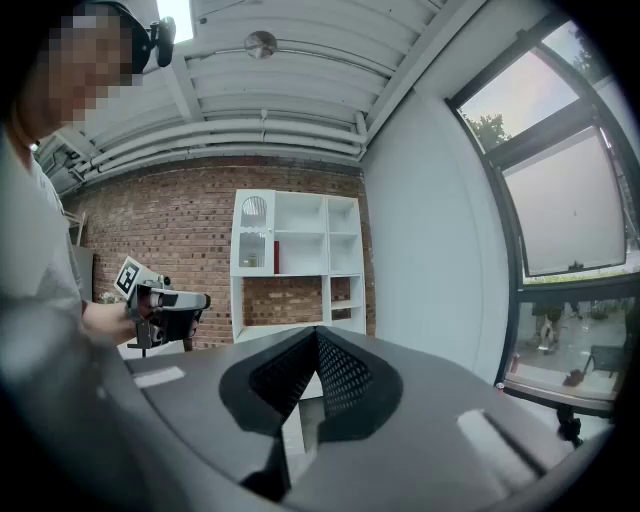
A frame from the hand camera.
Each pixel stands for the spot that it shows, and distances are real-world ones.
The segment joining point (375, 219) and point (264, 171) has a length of 1.3 metres.
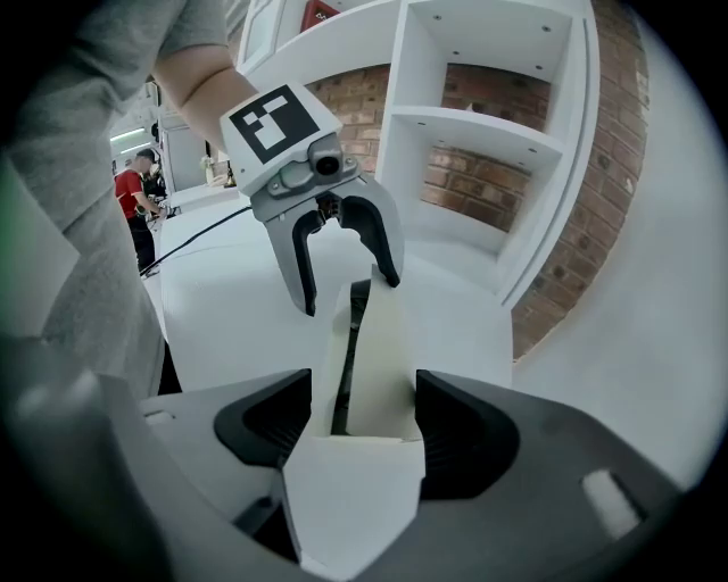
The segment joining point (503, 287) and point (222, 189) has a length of 1.7 metres.
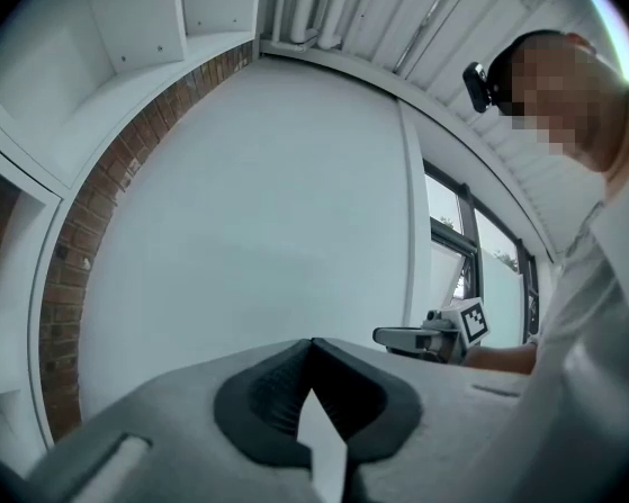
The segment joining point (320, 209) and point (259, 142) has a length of 0.4 metres.
